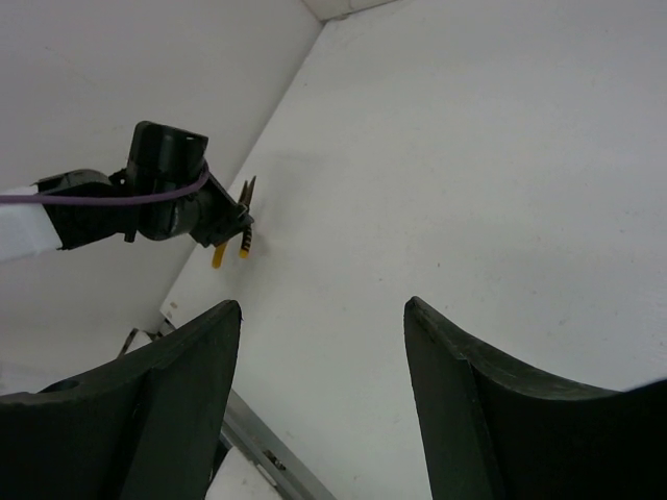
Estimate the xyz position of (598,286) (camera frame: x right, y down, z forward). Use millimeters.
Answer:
(212, 27, 329)

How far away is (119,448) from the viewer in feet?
0.22

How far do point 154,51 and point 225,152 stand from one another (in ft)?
0.68

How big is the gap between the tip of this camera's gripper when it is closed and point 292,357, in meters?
0.38

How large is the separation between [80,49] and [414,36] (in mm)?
517

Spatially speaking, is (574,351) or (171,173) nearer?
(574,351)

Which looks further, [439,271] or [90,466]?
[439,271]

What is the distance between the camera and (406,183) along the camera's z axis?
1.690 feet

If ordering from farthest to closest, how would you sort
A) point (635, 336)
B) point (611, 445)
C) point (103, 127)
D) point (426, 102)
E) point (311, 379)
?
1. point (103, 127)
2. point (426, 102)
3. point (311, 379)
4. point (635, 336)
5. point (611, 445)

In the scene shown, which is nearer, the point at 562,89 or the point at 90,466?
the point at 90,466

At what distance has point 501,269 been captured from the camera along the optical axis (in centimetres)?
38.8

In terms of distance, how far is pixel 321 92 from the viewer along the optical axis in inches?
29.58

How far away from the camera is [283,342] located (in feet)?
1.75

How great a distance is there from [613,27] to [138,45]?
0.67 m

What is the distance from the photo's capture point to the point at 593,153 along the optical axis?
0.38 metres

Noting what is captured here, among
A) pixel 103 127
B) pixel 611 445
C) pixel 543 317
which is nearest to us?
pixel 611 445

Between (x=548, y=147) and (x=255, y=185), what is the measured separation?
49.8 centimetres

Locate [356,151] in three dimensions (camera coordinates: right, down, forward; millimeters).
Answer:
(31, -149, 607)

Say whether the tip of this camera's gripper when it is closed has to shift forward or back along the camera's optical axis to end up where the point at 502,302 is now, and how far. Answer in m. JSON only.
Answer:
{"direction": "forward", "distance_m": 0.225}

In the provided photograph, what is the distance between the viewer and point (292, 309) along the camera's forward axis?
54.9 cm

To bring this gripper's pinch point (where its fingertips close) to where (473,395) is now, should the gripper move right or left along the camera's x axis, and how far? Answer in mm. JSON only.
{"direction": "right", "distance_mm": 30}

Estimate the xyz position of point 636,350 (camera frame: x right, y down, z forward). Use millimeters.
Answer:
(218, 71, 296)

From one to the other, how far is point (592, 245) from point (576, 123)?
0.14m

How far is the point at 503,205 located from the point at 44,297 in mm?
712

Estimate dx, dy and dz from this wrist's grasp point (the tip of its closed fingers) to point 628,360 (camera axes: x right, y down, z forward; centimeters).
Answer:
(21.8, 5.9, 14.7)

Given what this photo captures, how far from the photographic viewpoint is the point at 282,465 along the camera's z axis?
453mm

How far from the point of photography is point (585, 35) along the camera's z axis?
0.44m
